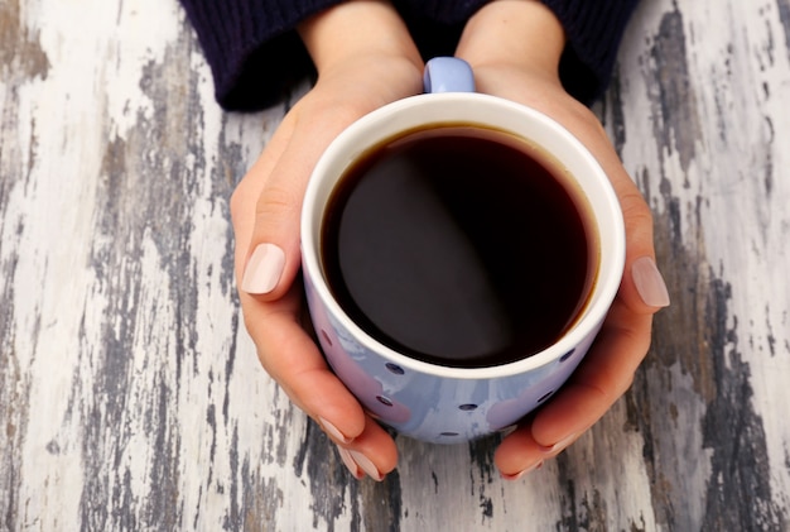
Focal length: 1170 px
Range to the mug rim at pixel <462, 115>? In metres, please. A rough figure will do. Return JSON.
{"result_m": 0.34}
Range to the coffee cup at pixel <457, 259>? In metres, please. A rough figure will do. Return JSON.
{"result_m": 0.34}
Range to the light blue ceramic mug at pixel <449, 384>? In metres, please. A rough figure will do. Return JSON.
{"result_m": 0.31}
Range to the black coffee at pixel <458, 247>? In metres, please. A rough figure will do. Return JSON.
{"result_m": 0.35}
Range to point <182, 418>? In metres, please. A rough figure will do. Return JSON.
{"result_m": 0.43}
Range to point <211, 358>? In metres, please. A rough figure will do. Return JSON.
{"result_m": 0.44}
